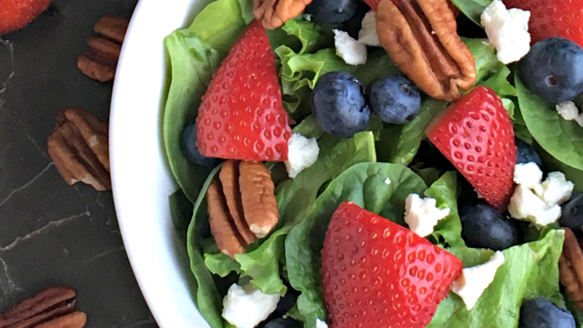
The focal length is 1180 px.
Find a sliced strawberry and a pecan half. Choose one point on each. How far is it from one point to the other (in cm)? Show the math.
Sliced strawberry: at (378, 282), depth: about 27.3 cm
Pecan half: at (426, 42), depth: about 28.3 cm
Gap across the image: about 5.7 cm
Depth gap = 28.3 - 27.3 = 1.0 cm
Distance = sqrt(gap across the image^2 + depth gap^2) = sqrt(5.7^2 + 1.0^2) = 5.8 cm
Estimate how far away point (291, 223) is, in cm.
28.8
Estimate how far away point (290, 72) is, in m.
0.292
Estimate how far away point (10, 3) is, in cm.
31.1
